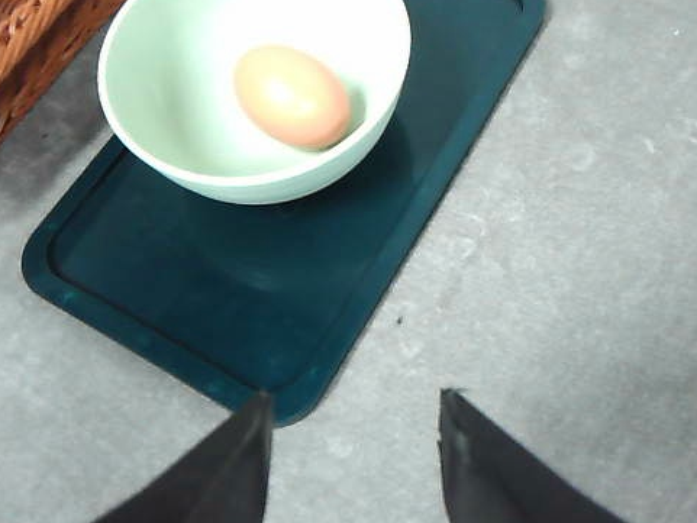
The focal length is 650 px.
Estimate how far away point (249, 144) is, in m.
0.325
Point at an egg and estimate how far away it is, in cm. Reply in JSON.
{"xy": [287, 90], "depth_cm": 29.3}
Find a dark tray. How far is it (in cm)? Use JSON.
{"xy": [245, 300], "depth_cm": 29.8}
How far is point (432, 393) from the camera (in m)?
0.276
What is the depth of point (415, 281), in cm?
29.6
